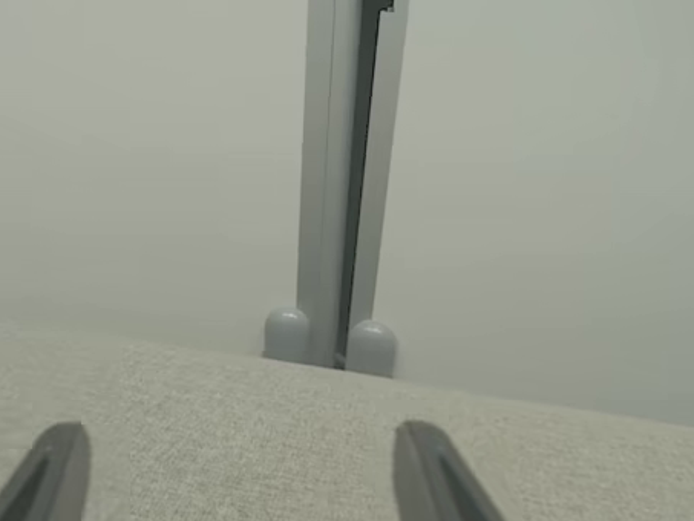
Camera distance of the point at <16, 308> (inches)?
Answer:
26.7 inches
From this vantage point, how far off is the point at <624, 213> (inches)?
Answer:
21.9 inches
The point at <415, 166> from the point at <150, 313>, distance (inches)?
Answer:
10.2 inches
